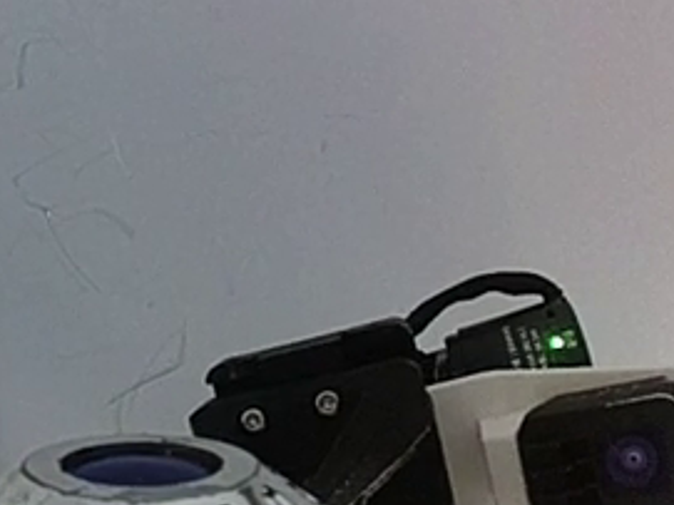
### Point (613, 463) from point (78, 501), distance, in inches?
7.4 inches

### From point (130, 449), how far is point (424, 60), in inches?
29.6 inches

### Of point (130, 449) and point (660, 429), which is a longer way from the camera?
Point (660, 429)

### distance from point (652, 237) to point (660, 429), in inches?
27.8 inches

